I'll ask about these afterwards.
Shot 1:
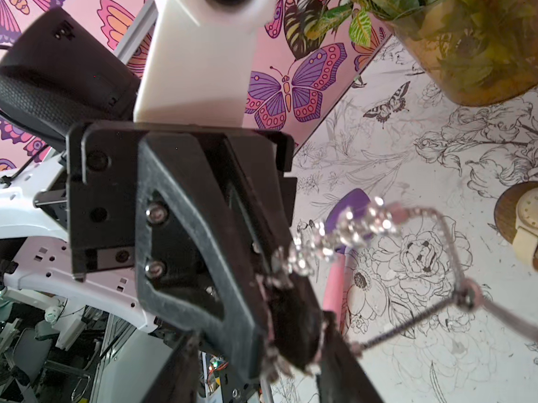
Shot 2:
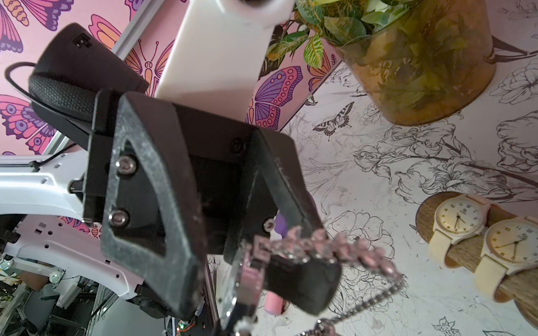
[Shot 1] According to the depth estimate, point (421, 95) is 490 millimeters from the camera.
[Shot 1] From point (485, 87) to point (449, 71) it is 47 millimeters.
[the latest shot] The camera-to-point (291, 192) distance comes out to 96 millimeters.
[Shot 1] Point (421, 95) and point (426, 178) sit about 148 millimeters from each other.
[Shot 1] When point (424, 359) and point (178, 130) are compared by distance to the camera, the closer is point (178, 130).
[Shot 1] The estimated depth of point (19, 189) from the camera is 257 millimeters.
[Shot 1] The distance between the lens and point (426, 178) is 420 millimeters.
